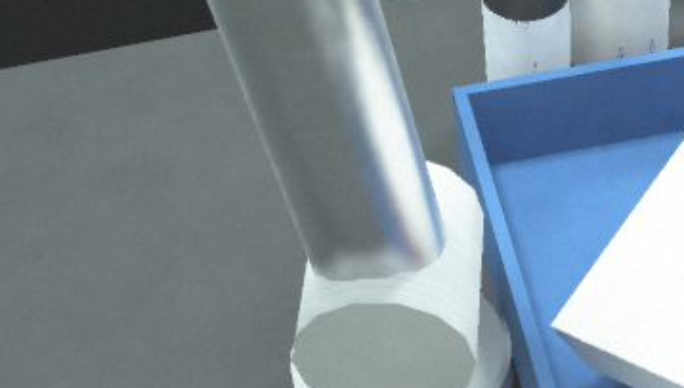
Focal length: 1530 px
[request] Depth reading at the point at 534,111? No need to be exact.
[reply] ~1.05 meters.
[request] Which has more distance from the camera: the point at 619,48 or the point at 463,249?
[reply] The point at 619,48.
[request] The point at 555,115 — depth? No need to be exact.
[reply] ~1.06 meters.
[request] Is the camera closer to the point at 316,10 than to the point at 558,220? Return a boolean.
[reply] True
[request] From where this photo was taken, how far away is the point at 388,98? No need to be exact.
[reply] ~0.77 meters.
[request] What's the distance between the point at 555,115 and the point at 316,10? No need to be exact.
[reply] ~0.38 meters.
